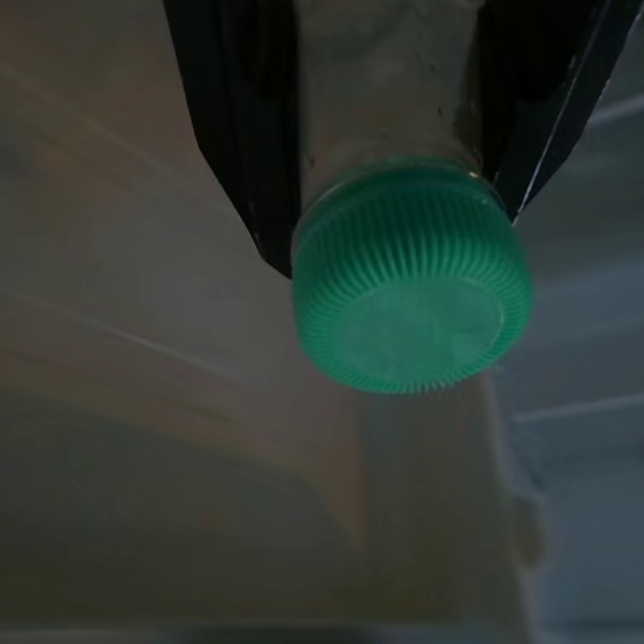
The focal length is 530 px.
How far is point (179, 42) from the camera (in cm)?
6.5
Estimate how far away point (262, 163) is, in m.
0.074
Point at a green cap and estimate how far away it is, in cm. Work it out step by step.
Pixel: (413, 289)
Endpoints: (295, 310), (519, 246)
Apparent size = sqrt((519 - 295)**2 + (310 - 246)**2) = 233 px
Real size ~ 3.0 cm
Distance from the camera = focal length * real size / apparent size = 530 * 3.0 / 233 = 6.8 cm
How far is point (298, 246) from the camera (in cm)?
7.3
